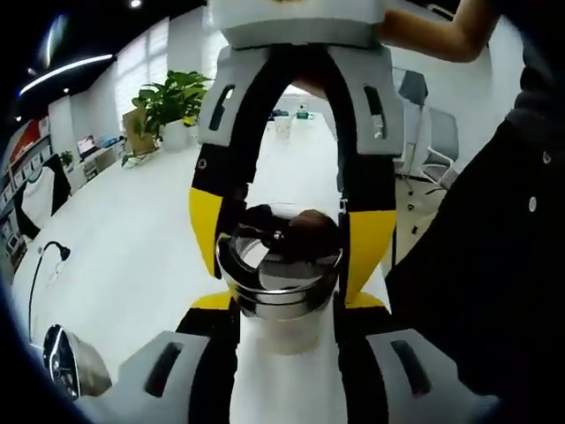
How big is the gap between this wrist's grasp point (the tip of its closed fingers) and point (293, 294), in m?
0.061

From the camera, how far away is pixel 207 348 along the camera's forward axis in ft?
0.160

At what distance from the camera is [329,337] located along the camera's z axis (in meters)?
0.139

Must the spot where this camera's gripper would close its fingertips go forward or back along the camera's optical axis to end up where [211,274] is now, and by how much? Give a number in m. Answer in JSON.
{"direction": "back", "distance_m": 0.035}

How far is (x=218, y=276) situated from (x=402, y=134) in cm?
11.3

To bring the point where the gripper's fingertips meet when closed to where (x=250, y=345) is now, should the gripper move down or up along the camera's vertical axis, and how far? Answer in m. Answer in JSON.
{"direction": "down", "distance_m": 0.071}

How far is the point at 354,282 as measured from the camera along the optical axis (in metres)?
0.073

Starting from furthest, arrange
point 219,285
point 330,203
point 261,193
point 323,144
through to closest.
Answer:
point 323,144, point 261,193, point 330,203, point 219,285

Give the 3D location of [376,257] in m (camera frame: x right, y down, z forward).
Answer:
(0.036, 0.019, 0.070)

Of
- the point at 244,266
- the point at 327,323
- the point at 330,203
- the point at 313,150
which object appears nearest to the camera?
the point at 244,266

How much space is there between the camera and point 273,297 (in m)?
0.067

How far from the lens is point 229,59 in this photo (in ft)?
0.236

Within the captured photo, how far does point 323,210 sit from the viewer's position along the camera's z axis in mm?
301

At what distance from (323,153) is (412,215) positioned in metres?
1.451

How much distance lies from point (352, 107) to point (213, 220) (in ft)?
0.260

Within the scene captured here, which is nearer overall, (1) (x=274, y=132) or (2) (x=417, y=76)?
(1) (x=274, y=132)

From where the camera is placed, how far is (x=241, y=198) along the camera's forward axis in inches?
3.69

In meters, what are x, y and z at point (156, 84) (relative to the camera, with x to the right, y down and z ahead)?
(-0.571, -0.546, 0.506)

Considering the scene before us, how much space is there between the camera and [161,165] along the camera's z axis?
528mm

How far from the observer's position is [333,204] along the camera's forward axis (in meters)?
0.316

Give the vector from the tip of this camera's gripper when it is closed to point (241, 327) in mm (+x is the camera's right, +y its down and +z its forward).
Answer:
(-43, 61, 24)

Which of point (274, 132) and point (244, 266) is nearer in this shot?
point (244, 266)

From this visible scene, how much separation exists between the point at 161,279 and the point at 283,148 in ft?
1.689

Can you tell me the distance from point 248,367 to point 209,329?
9.9 cm

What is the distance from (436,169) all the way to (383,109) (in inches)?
62.52

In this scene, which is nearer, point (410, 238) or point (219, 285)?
point (219, 285)

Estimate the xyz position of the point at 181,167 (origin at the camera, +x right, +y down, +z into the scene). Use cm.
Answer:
(-32.9, -13.2, 49.1)
